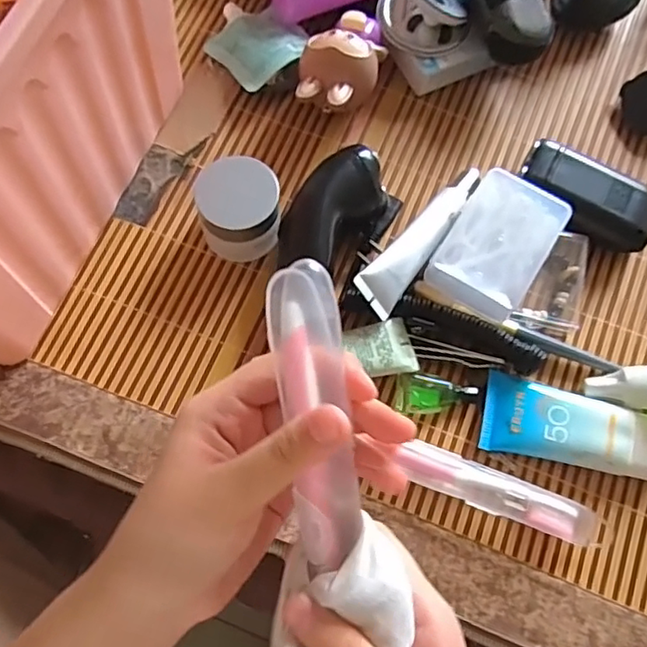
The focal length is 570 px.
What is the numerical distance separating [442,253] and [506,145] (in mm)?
130

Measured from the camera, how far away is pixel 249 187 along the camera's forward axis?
36.8 centimetres

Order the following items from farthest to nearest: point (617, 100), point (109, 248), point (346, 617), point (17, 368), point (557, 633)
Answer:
1. point (617, 100)
2. point (109, 248)
3. point (17, 368)
4. point (557, 633)
5. point (346, 617)

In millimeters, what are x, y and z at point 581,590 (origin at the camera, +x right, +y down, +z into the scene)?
(153, 160, 333)

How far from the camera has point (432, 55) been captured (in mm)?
435

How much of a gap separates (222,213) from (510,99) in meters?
0.246

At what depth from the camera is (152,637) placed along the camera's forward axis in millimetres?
219

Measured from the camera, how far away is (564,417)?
0.354 metres

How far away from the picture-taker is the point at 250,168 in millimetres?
372

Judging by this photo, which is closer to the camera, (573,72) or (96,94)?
(96,94)

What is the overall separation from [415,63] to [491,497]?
30.7cm

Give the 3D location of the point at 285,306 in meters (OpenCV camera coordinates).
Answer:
(-0.015, -0.006, 0.217)

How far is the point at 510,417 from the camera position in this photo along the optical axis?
356 mm

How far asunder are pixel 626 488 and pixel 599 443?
0.132 ft

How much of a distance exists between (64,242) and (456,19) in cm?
31.1

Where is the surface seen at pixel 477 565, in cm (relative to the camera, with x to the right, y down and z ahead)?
(9.2, 14.6, 33.3)

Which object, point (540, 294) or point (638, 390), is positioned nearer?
point (638, 390)

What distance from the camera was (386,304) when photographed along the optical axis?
0.361m

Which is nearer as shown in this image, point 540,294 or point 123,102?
point 123,102

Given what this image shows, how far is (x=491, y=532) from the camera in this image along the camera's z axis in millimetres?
344

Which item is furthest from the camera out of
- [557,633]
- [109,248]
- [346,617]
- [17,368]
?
[109,248]

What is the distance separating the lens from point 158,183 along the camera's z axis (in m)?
0.412

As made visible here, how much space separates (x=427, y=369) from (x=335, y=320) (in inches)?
6.90
